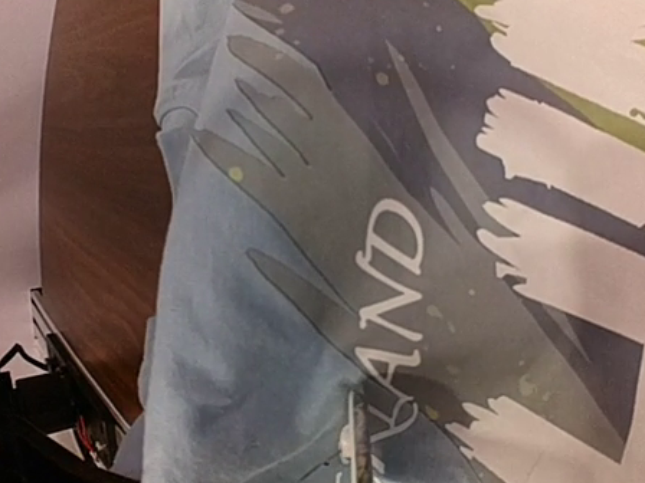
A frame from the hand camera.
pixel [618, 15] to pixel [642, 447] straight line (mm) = 108
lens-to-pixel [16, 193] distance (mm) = 519
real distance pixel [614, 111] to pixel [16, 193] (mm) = 611
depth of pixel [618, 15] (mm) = 100
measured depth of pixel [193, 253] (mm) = 99
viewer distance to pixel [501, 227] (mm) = 115
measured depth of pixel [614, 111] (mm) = 104
